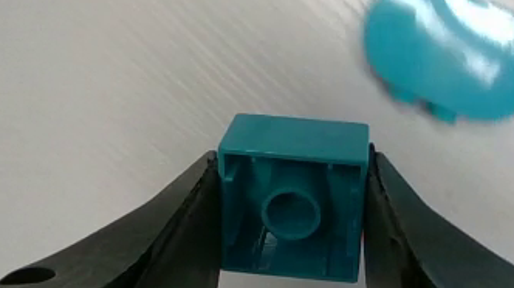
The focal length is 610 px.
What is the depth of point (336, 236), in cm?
13.7
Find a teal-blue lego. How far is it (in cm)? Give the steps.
Location: (291, 174)
Edges: (282, 274), (297, 118)
Apparent size = √((297 - 282)² + (274 - 118)²) = 157 px
True size ≈ 3.6 cm
Distance = focal length · true size / apparent size = 610 · 3.6 / 157 = 14.0 cm
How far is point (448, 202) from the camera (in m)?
0.24
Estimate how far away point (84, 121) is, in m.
0.25
